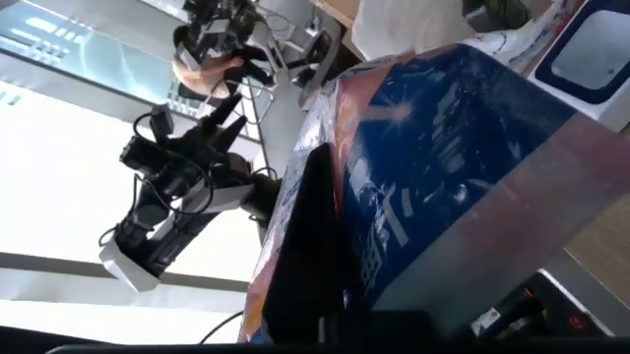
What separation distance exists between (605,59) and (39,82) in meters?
3.32

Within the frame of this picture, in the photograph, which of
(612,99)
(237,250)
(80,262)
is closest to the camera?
(612,99)

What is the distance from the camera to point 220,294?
2102mm

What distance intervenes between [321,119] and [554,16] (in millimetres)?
398

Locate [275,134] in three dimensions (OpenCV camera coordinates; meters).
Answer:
(-0.382, -0.400, 3.070)

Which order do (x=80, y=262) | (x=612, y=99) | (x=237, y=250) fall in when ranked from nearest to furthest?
(x=612, y=99)
(x=80, y=262)
(x=237, y=250)

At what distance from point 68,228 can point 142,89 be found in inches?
62.50

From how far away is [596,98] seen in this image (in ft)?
1.00

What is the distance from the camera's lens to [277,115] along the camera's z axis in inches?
125.48

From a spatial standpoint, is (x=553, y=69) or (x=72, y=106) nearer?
(x=553, y=69)

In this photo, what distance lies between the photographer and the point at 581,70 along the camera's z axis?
31.7cm

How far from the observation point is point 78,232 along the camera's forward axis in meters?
1.92

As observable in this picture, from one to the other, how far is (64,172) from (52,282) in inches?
31.91

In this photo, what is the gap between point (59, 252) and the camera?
1.79 meters

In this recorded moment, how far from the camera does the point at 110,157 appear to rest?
241.8 centimetres

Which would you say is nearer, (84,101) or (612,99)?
(612,99)

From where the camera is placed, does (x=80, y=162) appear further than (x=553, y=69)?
Yes

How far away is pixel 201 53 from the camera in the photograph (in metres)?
1.66

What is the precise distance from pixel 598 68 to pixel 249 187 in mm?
502

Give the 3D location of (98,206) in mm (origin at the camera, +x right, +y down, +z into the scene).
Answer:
(-1423, 203, 2097)

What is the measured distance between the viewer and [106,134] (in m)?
2.55

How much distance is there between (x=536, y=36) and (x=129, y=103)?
3.02 metres

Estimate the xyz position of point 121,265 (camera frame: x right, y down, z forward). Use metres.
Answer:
(-0.370, 0.170, 0.609)
